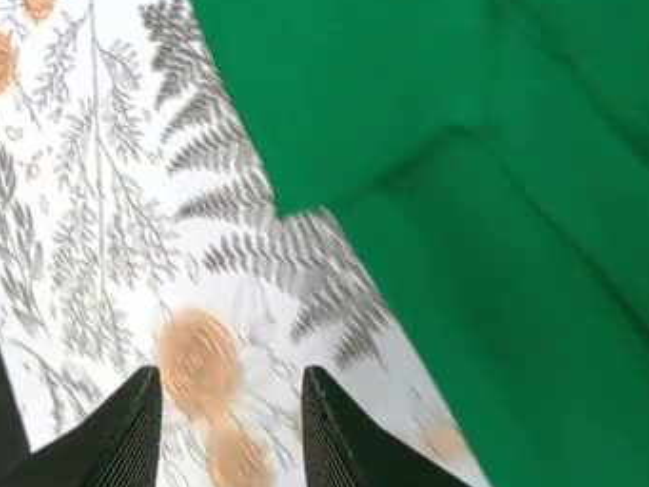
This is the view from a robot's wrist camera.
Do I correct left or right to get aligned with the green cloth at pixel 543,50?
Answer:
right
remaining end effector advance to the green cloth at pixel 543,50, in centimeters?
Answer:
9.1 centimeters
